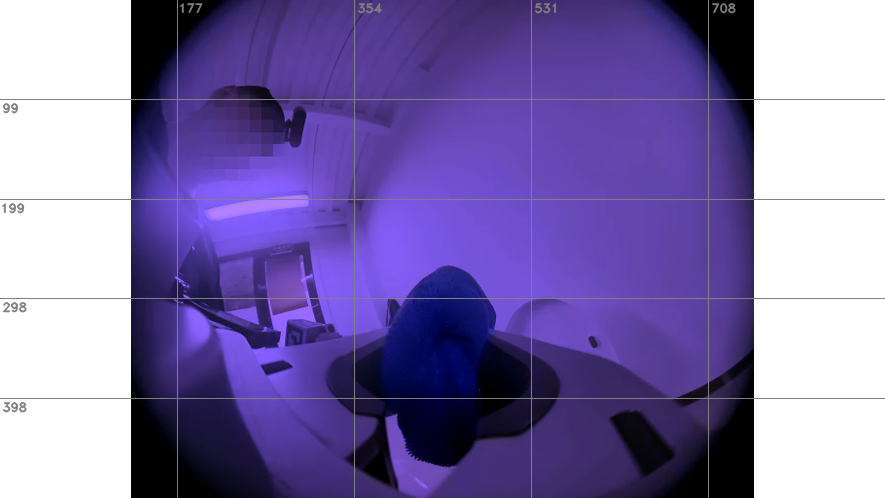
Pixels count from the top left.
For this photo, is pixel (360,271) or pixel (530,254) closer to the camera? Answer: Pixel (530,254) is the nearer one.
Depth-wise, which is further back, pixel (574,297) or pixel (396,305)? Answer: Pixel (396,305) is the farther one.
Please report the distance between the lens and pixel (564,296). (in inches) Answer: It's about 14.8 in away.
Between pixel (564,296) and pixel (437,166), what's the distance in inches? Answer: 33.8 in
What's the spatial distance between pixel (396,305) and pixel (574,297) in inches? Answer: Straight line: 59.5 in.
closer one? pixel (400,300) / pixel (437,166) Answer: It looks like pixel (437,166) is nearer.
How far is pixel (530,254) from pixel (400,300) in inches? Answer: Around 50.3 in.
